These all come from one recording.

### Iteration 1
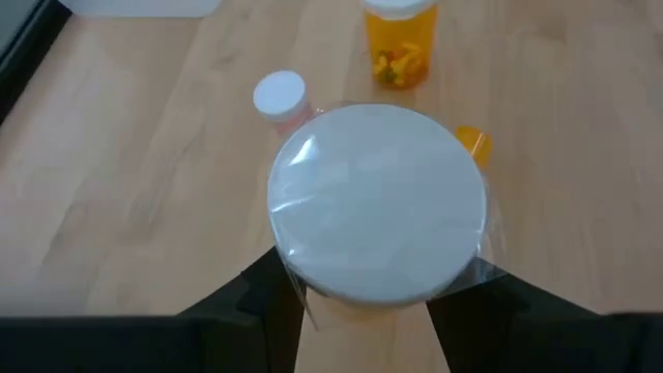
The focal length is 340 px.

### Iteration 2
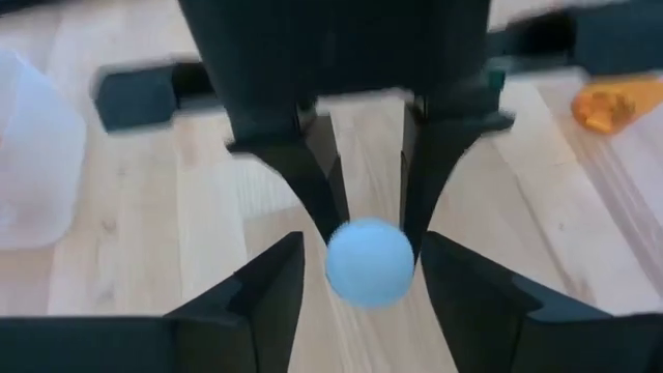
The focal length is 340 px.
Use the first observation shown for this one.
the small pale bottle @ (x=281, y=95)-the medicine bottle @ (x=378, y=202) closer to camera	The medicine bottle.
